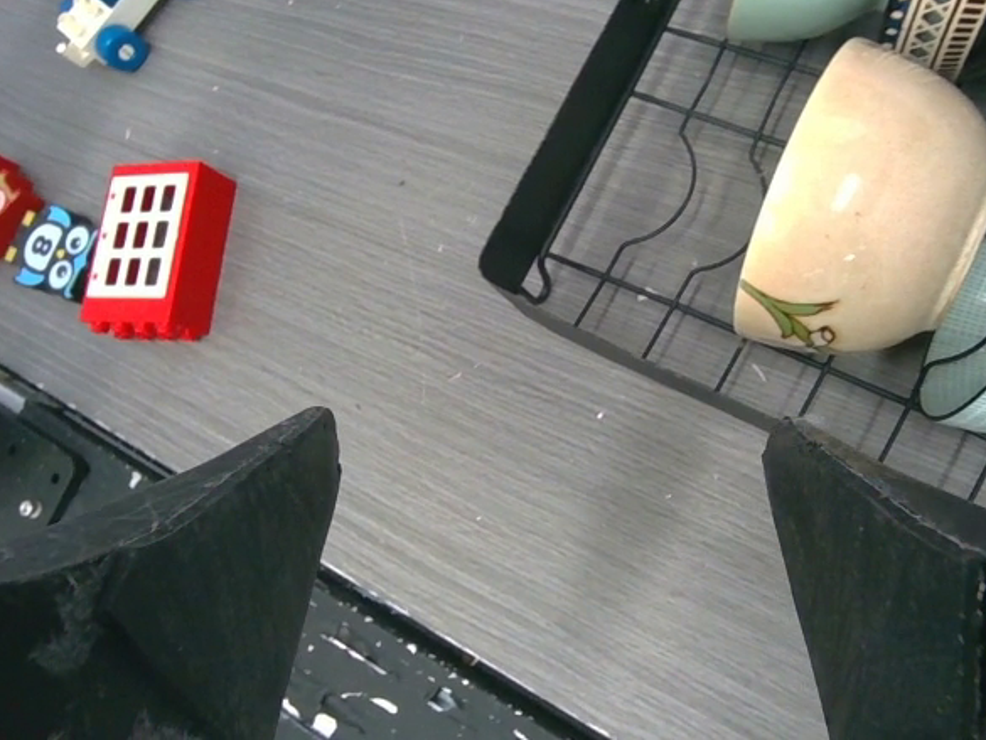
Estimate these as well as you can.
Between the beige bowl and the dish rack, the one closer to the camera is the beige bowl.
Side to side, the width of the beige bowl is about 2.7 inches.
